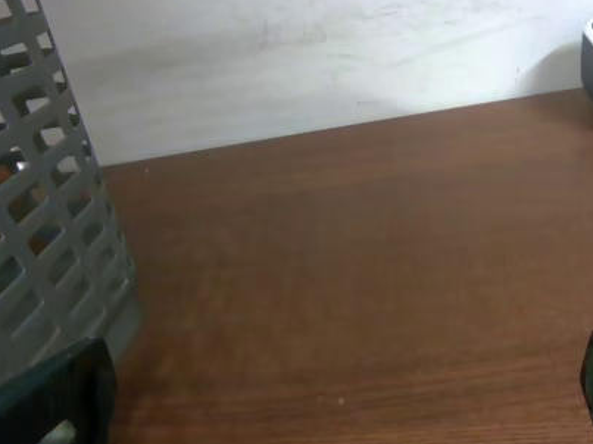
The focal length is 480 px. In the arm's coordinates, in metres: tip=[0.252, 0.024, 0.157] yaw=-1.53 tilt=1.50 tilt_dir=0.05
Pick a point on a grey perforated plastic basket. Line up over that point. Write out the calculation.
Grey perforated plastic basket: at (8, 265)
Going straight down, the gripper lands: below the image
Gap right in the image ≈ -0.202 m
Gap up in the image ≈ 0.138 m
Image right, in the arm's axes = (cos(yaw), sin(yaw)) = (cos(-1.53), sin(-1.53)) = (0.041, -0.999)
Image up, in the arm's axes = (-sin(yaw), cos(yaw)) = (0.999, 0.041)
Move = gap right × image right + gap up × image up = -0.202 × (0.041, -0.999) + 0.138 × (0.999, 0.041) = (0.130, 0.207) m
Goal = tip + move = (0.252, 0.024) + (0.130, 0.207) = (0.382, 0.231) m
Distance to move = √(0.130² + 0.207²) = 0.244 m
Lined up before moving (within 0.02 m)? 0.244 ≥ 0.02, so no
